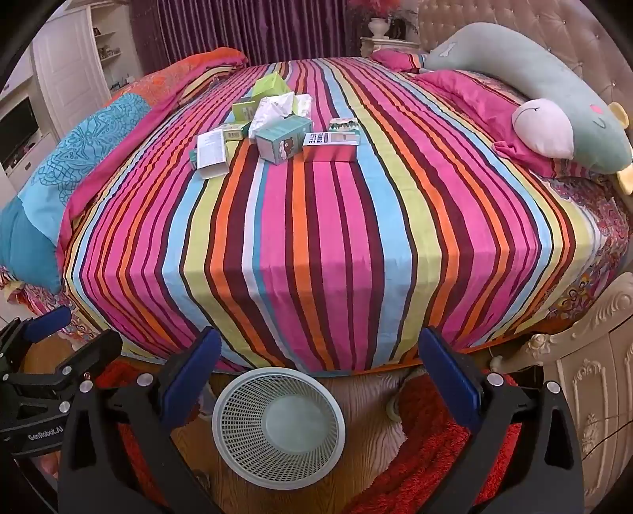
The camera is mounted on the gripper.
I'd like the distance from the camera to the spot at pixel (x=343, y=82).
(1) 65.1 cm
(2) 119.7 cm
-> (1)
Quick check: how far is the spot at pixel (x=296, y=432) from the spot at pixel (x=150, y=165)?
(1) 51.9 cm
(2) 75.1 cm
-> (2)
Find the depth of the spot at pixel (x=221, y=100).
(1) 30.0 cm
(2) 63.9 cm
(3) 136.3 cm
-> (2)
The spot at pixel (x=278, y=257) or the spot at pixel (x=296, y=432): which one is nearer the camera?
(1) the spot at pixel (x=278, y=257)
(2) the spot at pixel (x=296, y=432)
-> (1)
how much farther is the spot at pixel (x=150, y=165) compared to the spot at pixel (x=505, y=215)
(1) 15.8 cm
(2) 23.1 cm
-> (1)
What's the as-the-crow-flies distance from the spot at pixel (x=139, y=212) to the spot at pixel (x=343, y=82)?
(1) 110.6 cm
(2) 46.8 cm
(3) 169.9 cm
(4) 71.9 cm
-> (4)
